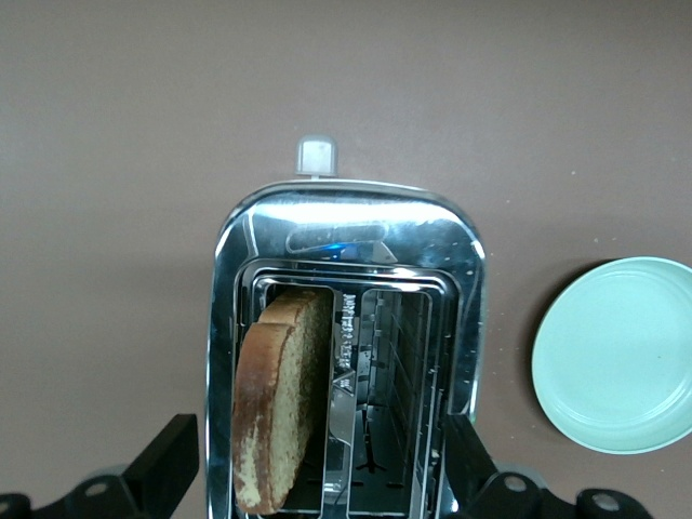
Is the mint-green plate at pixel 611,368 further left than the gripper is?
Nope.
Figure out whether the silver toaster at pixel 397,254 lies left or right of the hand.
Right.
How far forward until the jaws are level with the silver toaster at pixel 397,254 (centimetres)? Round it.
About 6 cm.
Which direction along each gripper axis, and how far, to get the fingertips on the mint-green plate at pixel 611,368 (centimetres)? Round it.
Right by 28 cm; down by 7 cm; forward by 25 cm.
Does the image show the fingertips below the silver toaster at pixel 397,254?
Yep.
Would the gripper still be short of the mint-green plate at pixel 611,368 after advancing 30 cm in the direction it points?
Nope.
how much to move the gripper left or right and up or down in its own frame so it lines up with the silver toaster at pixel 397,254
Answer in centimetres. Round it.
Right by 4 cm; up by 6 cm.
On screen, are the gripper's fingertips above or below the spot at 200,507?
Above.
